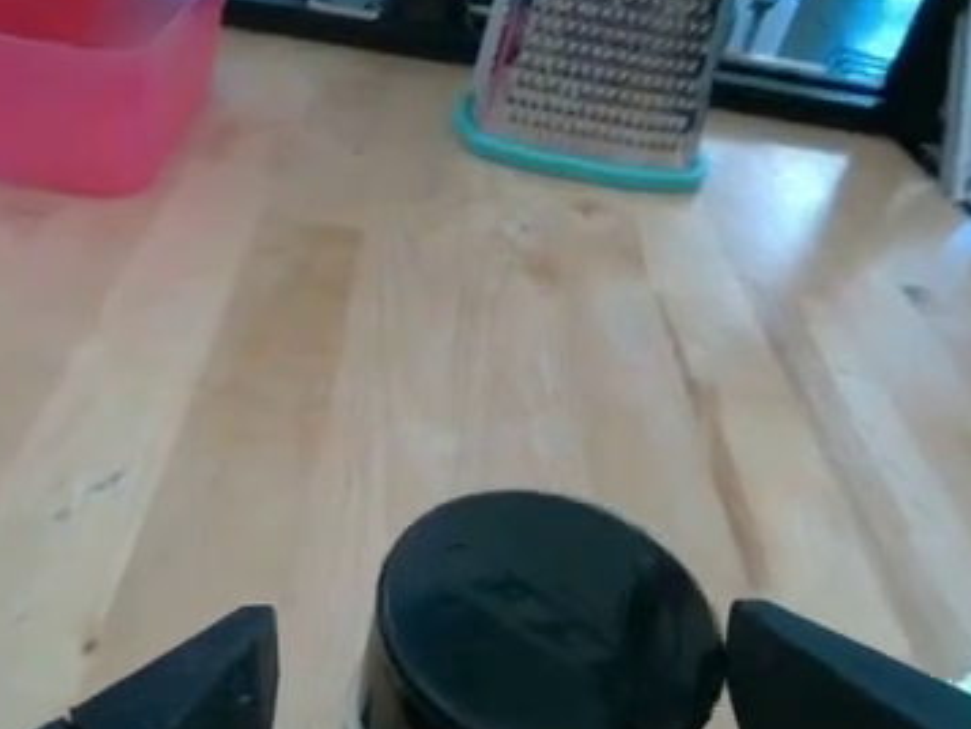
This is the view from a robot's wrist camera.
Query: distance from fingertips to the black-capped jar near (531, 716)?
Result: 0.021 m.
